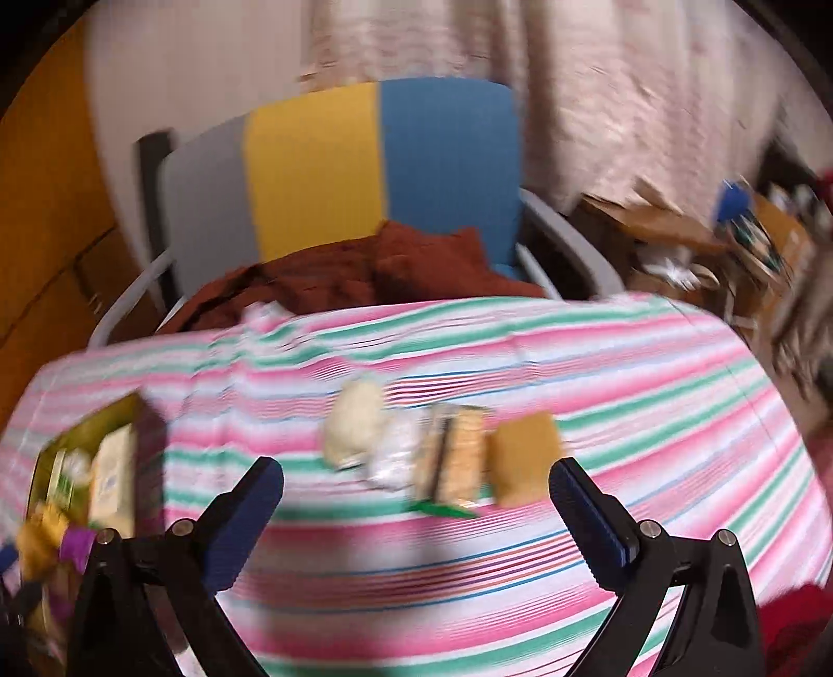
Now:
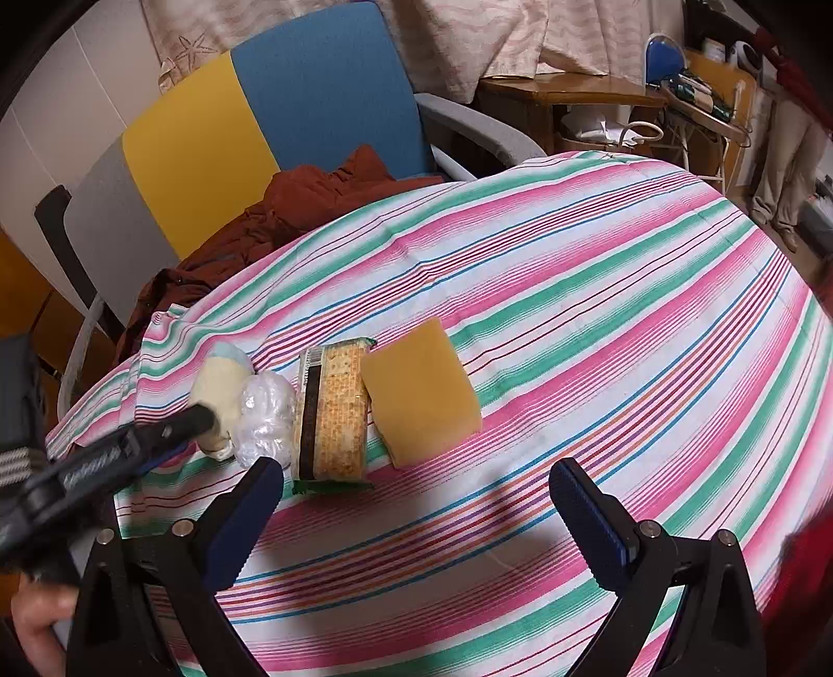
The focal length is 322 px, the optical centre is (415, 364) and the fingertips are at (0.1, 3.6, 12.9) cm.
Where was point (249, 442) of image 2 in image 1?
[383, 461]
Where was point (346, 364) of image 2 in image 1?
[473, 424]
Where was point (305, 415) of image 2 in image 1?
[436, 453]
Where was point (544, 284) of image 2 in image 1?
[613, 402]
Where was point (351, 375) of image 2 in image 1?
[477, 433]
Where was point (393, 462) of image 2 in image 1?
[498, 502]
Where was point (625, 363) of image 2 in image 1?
[653, 471]
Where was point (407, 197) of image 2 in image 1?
[521, 302]
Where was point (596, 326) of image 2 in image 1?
[641, 441]
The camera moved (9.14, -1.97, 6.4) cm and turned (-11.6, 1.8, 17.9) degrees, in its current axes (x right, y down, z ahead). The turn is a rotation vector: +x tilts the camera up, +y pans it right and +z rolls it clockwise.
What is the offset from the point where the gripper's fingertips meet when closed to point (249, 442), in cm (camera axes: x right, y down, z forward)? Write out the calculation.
Match in image 1: (383, 461)
Lens distortion: too large to triangulate
Depth ≈ 18.2 cm
Right of the camera ≈ -10.6 cm
Down from the camera ≈ 5.0 cm
From the fingertips = (right, down, depth) - fingertips = (-10.6, 5.0, 18.2) - (0.1, 3.6, 12.9) = (-10.7, 1.4, 5.3) cm
Between the fingers? no
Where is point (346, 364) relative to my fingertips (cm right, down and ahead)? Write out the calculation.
Match in image 1: (473, 424)
Lens distortion: small
Without the rotation = (473, 424) rotated by (11.6, -1.8, -17.9) degrees = (467, 340)
Parallax in x = 467 - 346 = 121 px
Pixels from centre = 467 - 415 = 52 px
Depth = (focal length × move right - pixels from centre × move ahead) / parallax = (322 × 9.14 - 52 × 6.4) / 121 = (2943.08 - 332.8) / 121 = 2610.28 / 121 = 21.6 cm
Right of the camera = (x - centre x) × depth / focal length = (346 - 415) × 21.6 / 322 = -4.6 cm
Down from the camera = (y - centre y) × depth / focal length = (364 - 364) × 21.6 / 322 = 0.0 cm
From the fingertips = (right, down, depth) - fingertips = (-4.6, 0.0, 21.6) - (0.1, 3.6, 12.9) = (-4.7, -3.6, 8.7) cm
Between the fingers? no
